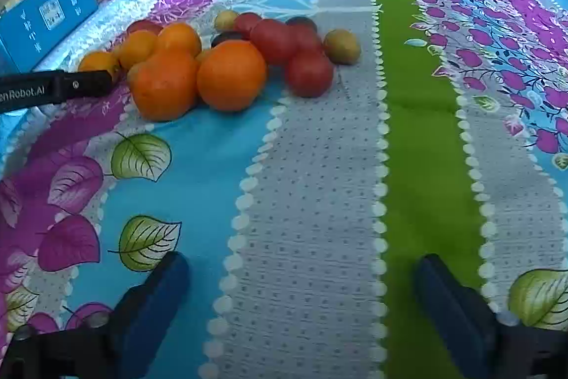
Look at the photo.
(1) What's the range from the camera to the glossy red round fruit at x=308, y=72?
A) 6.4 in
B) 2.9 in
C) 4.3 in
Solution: A
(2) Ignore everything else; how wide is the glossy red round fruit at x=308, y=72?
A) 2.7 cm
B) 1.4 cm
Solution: A
